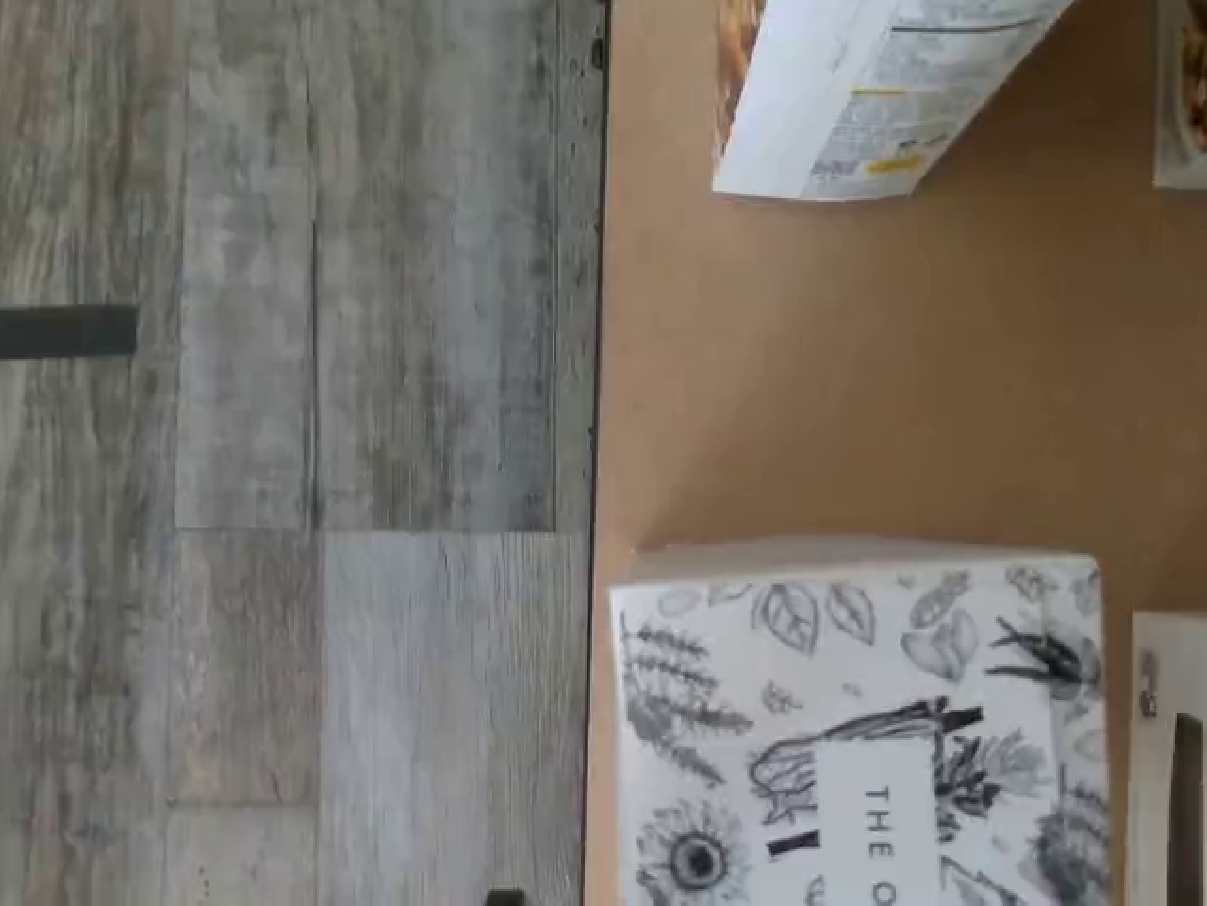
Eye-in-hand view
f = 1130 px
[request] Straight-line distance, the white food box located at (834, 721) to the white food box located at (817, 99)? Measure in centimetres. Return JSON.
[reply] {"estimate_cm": 15.7}
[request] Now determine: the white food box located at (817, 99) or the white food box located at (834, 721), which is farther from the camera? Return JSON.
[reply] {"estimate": "white food box located at (817, 99)"}
